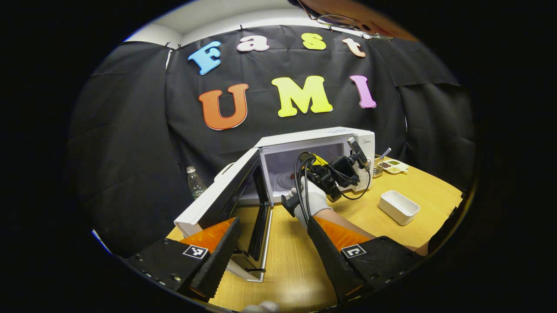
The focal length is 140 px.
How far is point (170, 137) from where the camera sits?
0.63m

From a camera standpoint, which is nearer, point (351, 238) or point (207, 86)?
point (351, 238)

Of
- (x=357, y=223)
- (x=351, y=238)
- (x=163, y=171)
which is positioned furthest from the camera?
(x=163, y=171)

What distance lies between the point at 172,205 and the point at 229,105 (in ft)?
2.40

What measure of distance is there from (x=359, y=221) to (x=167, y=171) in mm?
895

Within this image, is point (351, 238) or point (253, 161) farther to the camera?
point (253, 161)

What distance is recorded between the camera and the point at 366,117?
750mm

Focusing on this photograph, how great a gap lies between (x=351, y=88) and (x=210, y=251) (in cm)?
102.5

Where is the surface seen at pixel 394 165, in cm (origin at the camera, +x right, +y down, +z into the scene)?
(59.5, 4.1, 52.0)

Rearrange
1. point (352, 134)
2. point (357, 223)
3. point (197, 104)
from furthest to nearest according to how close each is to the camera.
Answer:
point (197, 104)
point (352, 134)
point (357, 223)

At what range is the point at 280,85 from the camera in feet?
2.33

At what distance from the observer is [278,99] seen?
0.73m

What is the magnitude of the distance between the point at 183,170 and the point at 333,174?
2.634 ft

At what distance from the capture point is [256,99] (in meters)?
0.71

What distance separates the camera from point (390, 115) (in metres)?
0.73

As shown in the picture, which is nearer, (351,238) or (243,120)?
(351,238)

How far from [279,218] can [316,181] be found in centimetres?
21.1

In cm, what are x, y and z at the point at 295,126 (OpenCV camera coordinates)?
(10.3, -21.3, 77.6)

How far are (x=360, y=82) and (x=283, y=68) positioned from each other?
52.9cm

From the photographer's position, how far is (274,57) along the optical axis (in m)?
0.66

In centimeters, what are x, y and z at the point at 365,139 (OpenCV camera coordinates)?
(26.8, -6.8, 36.2)

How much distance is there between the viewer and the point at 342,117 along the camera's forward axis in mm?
763

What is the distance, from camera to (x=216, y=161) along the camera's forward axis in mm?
736
